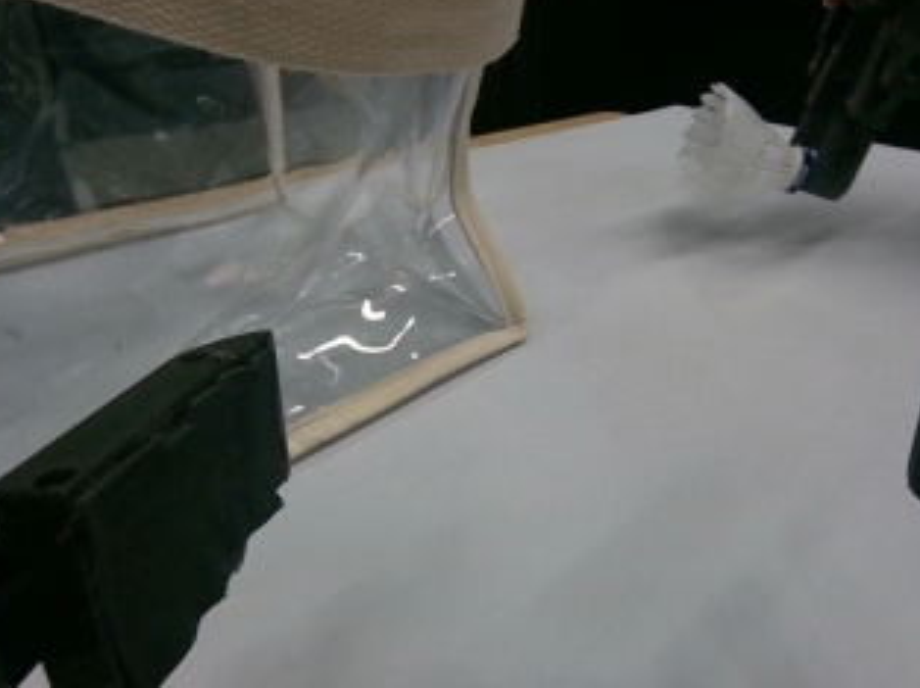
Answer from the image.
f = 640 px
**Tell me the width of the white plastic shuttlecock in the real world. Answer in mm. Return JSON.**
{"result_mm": 59}

